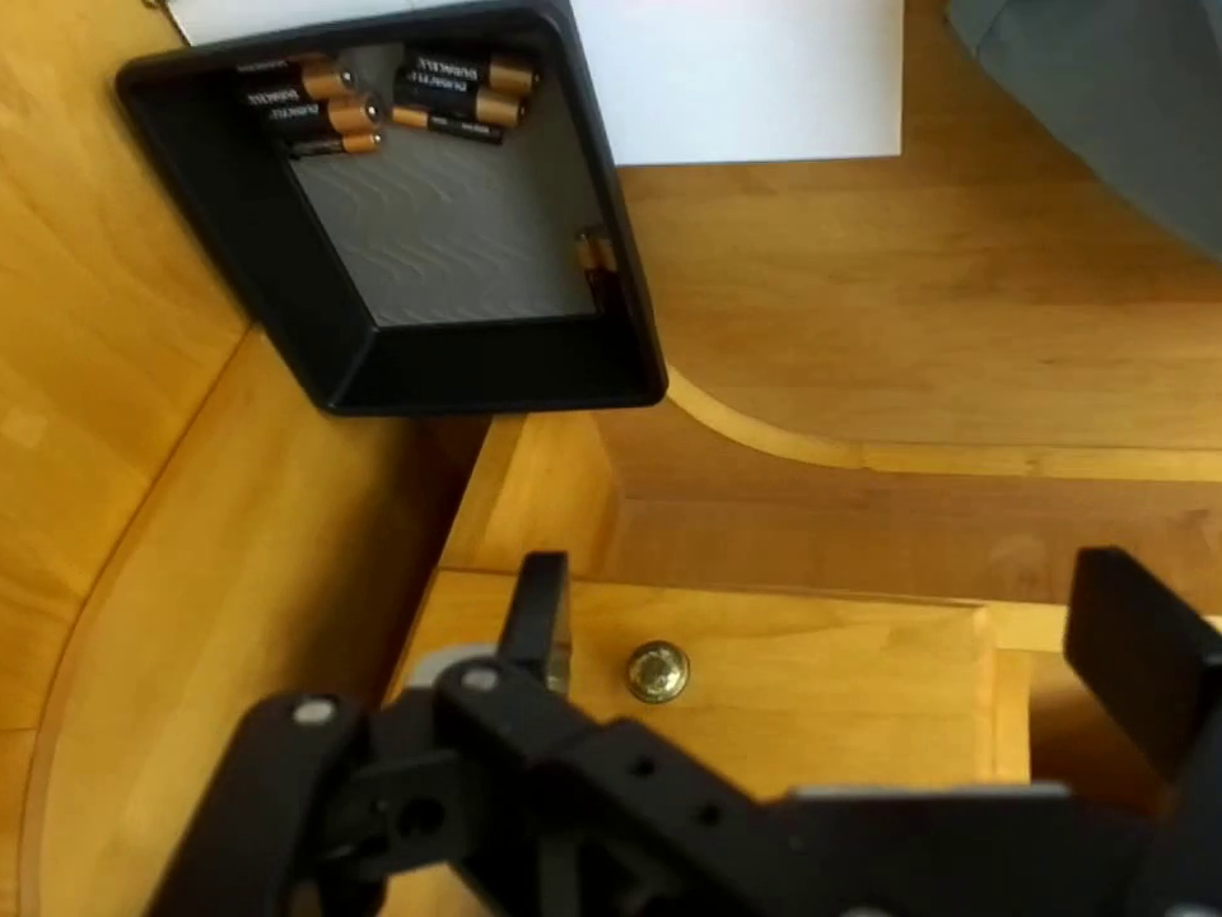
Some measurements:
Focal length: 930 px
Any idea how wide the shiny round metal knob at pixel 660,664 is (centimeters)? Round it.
2 centimeters.
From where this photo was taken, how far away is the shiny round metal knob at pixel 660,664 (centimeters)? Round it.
31 centimeters.
